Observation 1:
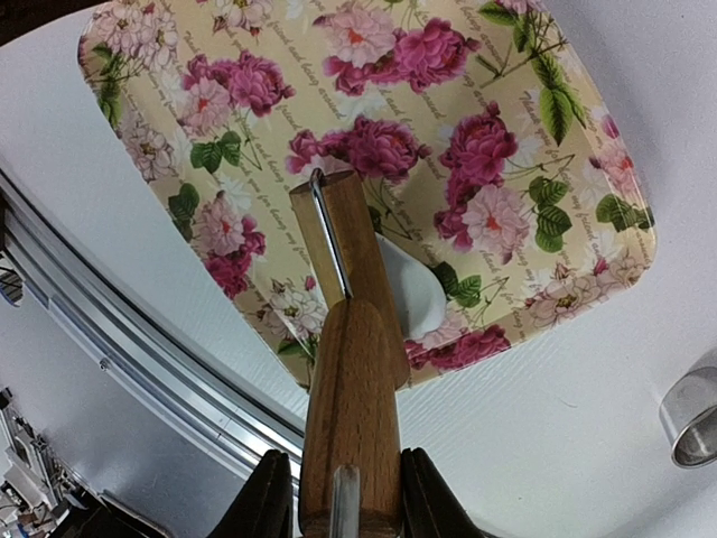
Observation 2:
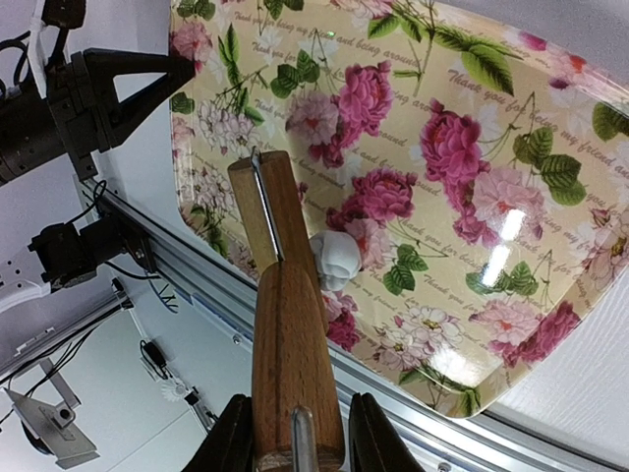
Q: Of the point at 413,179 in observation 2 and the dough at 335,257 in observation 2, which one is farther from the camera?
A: the dough at 335,257 in observation 2
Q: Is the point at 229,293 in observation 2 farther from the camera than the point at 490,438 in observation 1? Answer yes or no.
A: yes
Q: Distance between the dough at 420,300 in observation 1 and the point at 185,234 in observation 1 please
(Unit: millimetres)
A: 143 millimetres
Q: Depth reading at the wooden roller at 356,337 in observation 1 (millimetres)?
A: 126 millimetres
